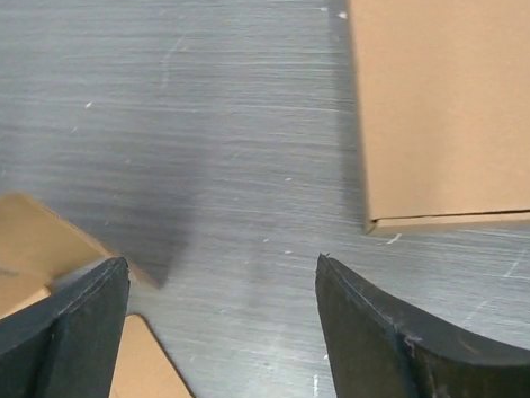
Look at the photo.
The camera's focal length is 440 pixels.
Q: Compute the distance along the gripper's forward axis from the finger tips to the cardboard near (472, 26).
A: 22.9 cm
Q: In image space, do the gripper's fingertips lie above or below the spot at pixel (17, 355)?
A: above
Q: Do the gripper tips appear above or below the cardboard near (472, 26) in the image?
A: below
